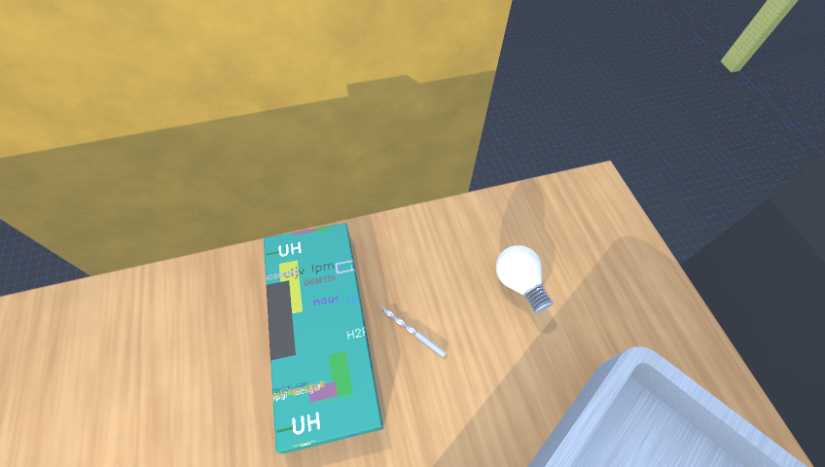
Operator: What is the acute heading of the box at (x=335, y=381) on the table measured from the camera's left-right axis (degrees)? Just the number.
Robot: 77
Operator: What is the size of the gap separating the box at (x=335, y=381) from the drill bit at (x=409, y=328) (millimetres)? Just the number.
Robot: 12
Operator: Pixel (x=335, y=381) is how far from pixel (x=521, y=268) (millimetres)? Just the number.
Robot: 134
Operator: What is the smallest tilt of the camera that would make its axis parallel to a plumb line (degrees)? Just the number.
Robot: 30
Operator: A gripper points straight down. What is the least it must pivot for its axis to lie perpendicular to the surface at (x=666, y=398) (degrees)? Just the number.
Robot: 89
